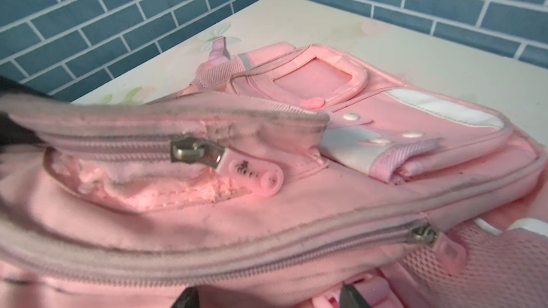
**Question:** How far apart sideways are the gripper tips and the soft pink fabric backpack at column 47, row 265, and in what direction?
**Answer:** 7.7cm to the left

